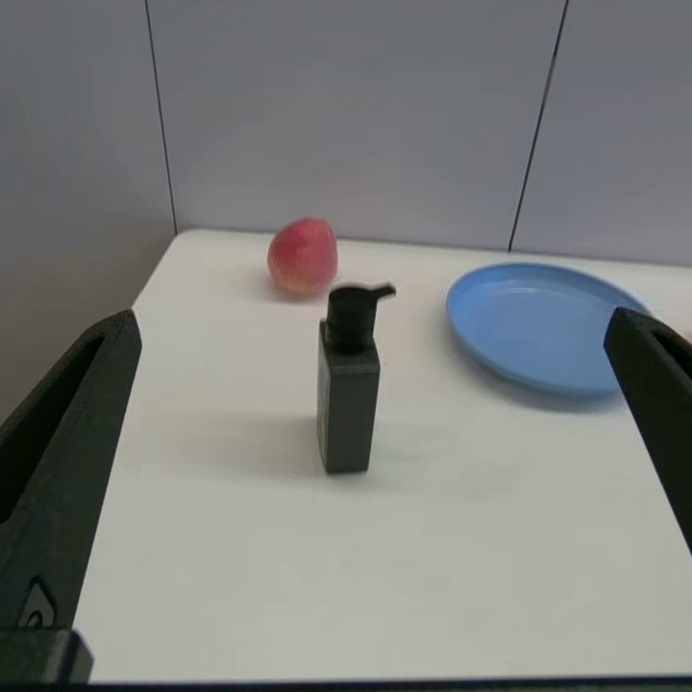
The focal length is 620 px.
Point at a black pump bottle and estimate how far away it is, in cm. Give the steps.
Pixel: (349, 366)
Edge pixels: (319, 372), (378, 381)
Span in pixels = √((378 - 319)² + (381 - 372)²) = 60 px
True span ≈ 3.9 cm
Depth = focal length · true span / span in pixels = 620 · 3.9 / 60 = 40.3 cm
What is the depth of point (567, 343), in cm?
58.7
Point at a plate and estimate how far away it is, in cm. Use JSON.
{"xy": [529, 310], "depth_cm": 62.8}
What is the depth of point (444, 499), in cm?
44.5
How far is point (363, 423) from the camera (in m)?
0.429
